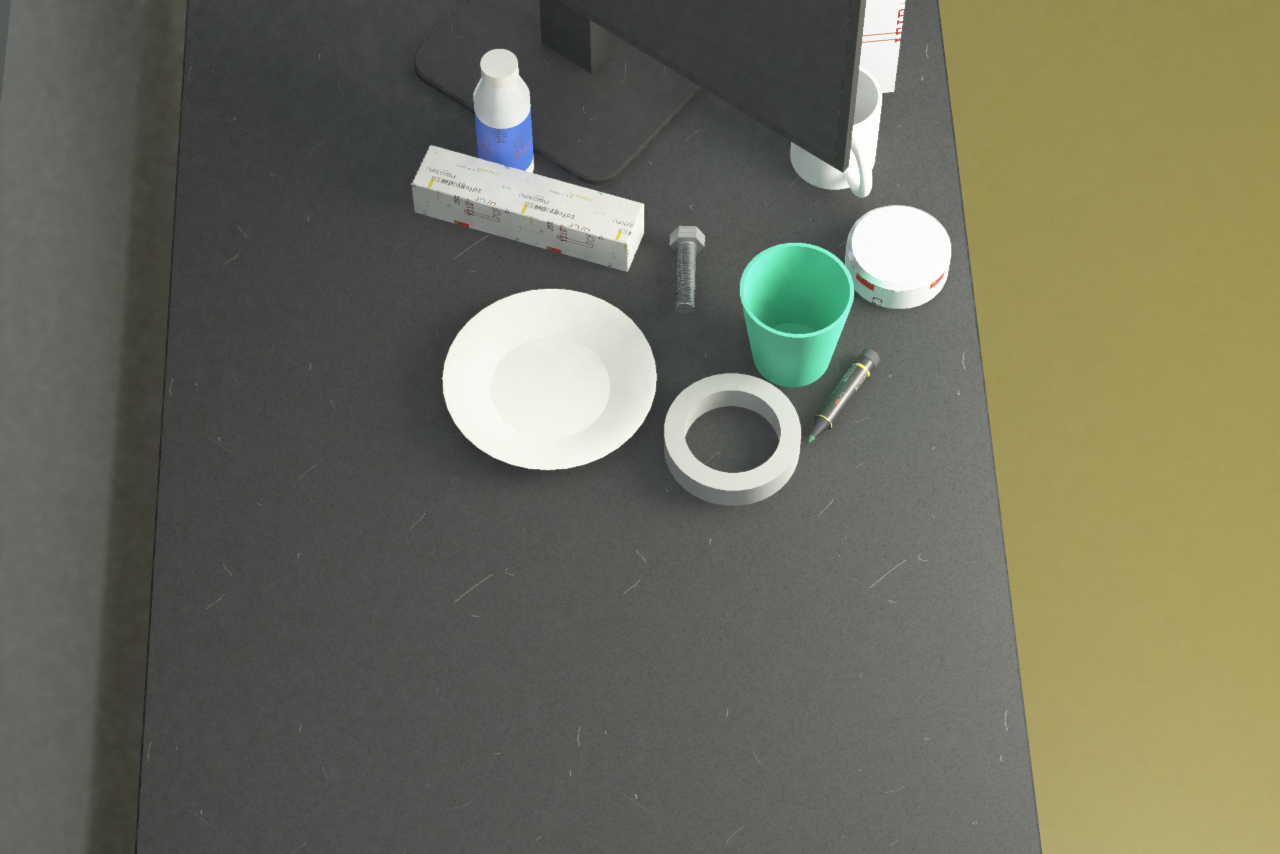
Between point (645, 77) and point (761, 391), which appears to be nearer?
point (761, 391)

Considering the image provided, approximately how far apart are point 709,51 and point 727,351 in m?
0.24

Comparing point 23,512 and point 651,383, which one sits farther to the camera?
point 651,383

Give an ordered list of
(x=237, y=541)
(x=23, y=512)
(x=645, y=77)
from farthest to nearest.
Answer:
(x=645, y=77), (x=237, y=541), (x=23, y=512)

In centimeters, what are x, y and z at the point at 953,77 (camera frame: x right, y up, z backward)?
(37.7, 42.1, -330.1)

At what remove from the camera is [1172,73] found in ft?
10.84

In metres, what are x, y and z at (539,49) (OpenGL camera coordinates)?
(-0.087, 0.326, -2.368)

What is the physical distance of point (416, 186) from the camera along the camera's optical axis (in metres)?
2.26

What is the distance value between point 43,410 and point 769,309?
23.80 inches

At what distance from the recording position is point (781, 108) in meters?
2.18

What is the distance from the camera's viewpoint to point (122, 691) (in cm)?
218.9

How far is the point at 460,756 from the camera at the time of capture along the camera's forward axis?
2.03 metres

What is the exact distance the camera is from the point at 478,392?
2189mm

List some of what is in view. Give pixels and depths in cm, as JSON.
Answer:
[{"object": "bottle", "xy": [503, 112], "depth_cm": 221.9}, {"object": "box", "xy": [528, 208], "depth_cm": 224.2}]

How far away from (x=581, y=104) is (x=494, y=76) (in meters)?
0.16

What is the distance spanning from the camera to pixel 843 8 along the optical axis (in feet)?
6.66

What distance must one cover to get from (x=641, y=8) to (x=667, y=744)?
0.60m

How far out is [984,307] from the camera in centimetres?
312.9
